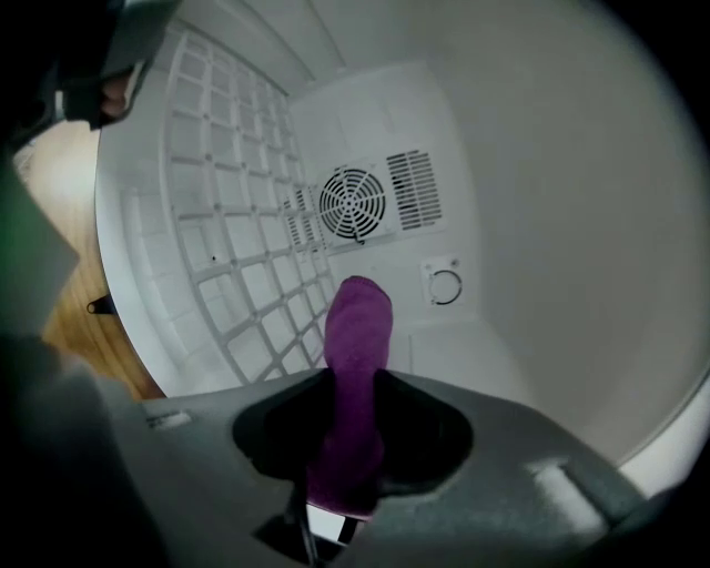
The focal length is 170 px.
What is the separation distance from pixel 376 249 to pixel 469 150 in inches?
6.21

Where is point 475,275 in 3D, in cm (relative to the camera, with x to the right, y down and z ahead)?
(15.1, -1.0, 18.5)

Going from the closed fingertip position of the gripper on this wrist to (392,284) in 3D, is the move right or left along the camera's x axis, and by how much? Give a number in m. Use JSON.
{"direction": "right", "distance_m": 0.057}

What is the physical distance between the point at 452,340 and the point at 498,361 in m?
0.060

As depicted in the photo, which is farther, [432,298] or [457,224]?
[432,298]

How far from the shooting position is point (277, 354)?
0.371 feet

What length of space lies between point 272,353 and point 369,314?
0.251 feet

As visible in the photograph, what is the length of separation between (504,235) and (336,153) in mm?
207

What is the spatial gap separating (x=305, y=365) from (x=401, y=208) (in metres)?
0.201

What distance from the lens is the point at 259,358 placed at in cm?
30.6

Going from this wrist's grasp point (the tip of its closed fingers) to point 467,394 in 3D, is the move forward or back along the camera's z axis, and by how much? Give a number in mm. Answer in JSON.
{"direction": "back", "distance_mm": 55}

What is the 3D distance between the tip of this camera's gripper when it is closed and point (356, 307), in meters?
0.038

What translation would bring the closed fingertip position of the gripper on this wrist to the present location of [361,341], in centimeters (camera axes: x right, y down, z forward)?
(1.1, -1.4, 0.2)

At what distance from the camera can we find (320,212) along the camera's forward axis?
205mm

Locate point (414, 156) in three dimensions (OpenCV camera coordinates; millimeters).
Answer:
(69, -147, 162)

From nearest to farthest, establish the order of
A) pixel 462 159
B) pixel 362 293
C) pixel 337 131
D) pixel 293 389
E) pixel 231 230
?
pixel 293 389 → pixel 362 293 → pixel 462 159 → pixel 337 131 → pixel 231 230

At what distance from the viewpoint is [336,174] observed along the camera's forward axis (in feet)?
0.597

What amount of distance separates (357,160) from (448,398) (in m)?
0.234

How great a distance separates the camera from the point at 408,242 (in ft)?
0.650

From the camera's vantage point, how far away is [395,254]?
0.681 feet

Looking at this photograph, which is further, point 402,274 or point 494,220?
point 402,274

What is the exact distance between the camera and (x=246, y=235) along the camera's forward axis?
26.2 cm

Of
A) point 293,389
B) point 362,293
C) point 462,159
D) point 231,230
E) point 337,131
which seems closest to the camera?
point 293,389

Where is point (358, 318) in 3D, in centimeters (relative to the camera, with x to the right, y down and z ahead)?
(0.3, 2.5, 11.4)

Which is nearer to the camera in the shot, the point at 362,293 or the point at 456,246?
the point at 362,293

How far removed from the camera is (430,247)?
0.192 metres

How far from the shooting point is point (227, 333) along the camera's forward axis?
80mm
